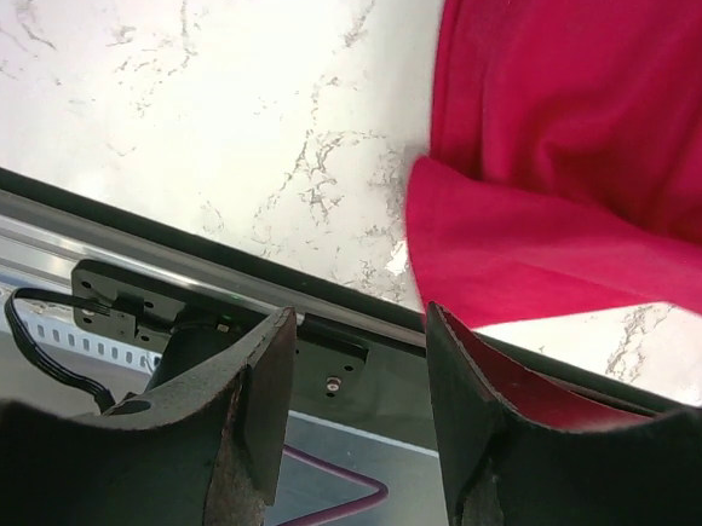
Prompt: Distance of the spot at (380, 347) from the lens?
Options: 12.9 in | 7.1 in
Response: 12.9 in

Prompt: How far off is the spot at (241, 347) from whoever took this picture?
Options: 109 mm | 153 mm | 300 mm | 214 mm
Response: 109 mm

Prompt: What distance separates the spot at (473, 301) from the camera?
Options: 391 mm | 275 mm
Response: 275 mm

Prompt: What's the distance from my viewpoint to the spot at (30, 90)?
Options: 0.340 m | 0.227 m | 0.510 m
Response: 0.227 m

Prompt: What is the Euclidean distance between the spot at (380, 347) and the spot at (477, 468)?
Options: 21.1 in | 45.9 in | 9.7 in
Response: 9.7 in

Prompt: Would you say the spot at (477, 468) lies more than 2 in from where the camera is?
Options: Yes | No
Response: Yes

